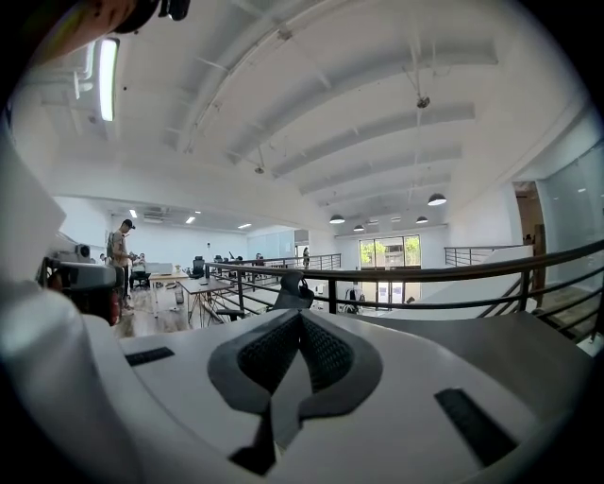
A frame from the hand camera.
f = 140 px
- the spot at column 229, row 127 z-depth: 7.5 ft.
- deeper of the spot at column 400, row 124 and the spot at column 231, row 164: The spot at column 231, row 164.
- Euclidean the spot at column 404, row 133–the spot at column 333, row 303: 12.9 ft.
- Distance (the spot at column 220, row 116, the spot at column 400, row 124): 12.0 ft.
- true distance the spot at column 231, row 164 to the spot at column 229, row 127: 3.8 ft.
